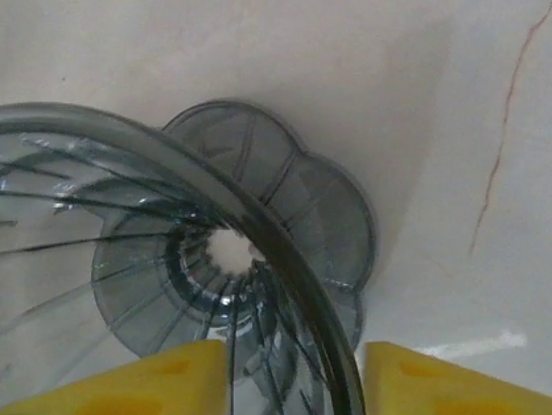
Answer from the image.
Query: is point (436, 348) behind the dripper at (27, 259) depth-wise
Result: Yep.
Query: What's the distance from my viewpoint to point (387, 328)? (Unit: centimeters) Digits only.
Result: 16.3
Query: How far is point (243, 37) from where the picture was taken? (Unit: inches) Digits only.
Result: 6.0
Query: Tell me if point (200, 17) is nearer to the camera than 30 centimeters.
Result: Yep.
